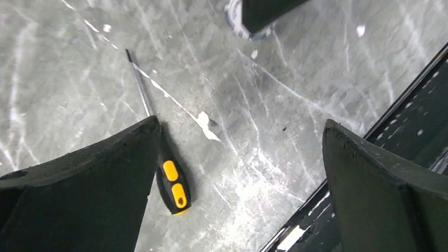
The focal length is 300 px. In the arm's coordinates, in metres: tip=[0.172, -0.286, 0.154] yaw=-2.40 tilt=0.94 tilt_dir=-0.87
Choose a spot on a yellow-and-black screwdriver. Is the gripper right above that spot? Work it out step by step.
Yellow-and-black screwdriver: pixel (172, 183)
Spot straight below the gripper: (239, 113)
Offset right in the image ≈ -0.058 m
Offset up in the image ≈ -0.062 m
Image right, in the arm's axes = (cos(yaw), sin(yaw)) = (cos(-2.40), sin(-2.40)) = (-0.737, -0.675)
Image up, in the arm's axes = (-sin(yaw), cos(yaw)) = (0.675, -0.737)
Move = offset right × image right + offset up × image up = -0.058 × (-0.737, -0.675) + (-0.062) × (0.675, -0.737) = (0.001, 0.085) m
New position = tip + move = (0.172, -0.286) + (0.001, 0.085) = (0.173, -0.201) m
Distance to move = √(0.001² + 0.085²) = 0.085 m
Lined up (within 0.02 m)? 0.085 ≥ 0.02, so no
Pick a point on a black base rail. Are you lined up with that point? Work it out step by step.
Black base rail: pixel (444, 93)
Spot straight below the gripper: (239, 113)
Offset right in the image ≈ 0.204 m
Offset up in the image ≈ 0.020 m
Image right, in the arm's axes = (cos(yaw), sin(yaw)) = (cos(-2.40), sin(-2.40)) = (-0.737, -0.675)
Image up, in the arm's axes = (-sin(yaw), cos(yaw)) = (0.675, -0.737)
Move = offset right × image right + offset up × image up = 0.204 × (-0.737, -0.675) + 0.020 × (0.675, -0.737) = (-0.137, -0.152) m
New position = tip + move = (0.172, -0.286) + (-0.137, -0.152) = (0.035, -0.438) m
Distance to move = √((-0.137)² + (-0.152)²) = 0.205 m
Lined up (within 0.02 m)? 0.205 ≥ 0.02, so no
